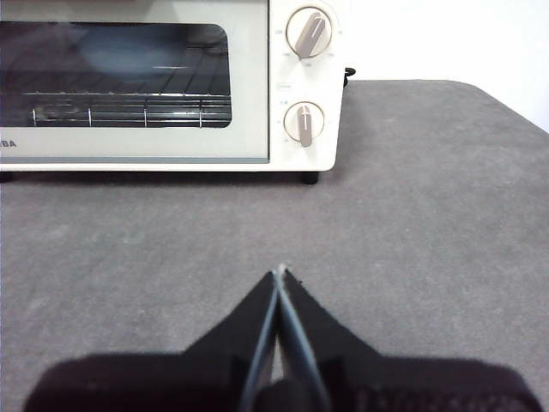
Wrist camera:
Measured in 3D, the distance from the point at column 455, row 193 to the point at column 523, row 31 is 0.493 meters.
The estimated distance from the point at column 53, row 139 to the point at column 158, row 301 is 0.196 meters.
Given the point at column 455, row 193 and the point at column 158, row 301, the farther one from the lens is the point at column 455, row 193.
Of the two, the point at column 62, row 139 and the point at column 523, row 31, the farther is the point at column 523, row 31.
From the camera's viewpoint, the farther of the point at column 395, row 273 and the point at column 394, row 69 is the point at column 394, row 69.
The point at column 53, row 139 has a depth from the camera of 0.356 meters.
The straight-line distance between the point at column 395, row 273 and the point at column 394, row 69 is 0.555 meters.
